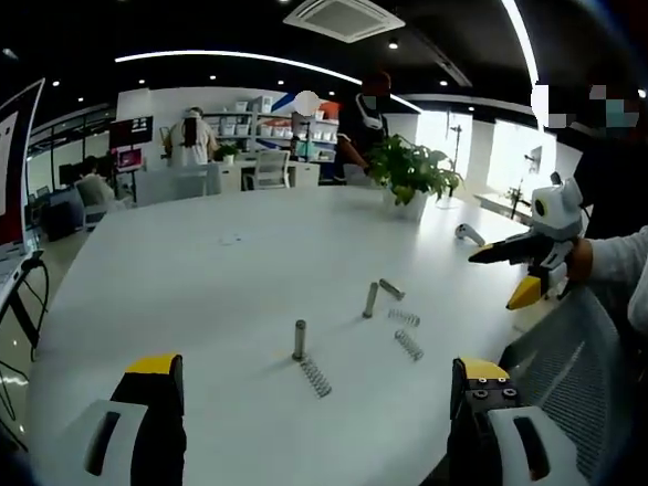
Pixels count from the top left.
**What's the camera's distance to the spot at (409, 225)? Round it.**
Roughly 84 centimetres.

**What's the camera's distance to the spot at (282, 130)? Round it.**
Roughly 520 centimetres.

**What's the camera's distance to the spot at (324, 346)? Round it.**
Roughly 28 centimetres.

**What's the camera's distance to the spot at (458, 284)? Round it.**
Roughly 45 centimetres.

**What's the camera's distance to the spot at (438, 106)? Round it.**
Roughly 431 centimetres.

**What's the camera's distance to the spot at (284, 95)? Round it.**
Roughly 488 centimetres.

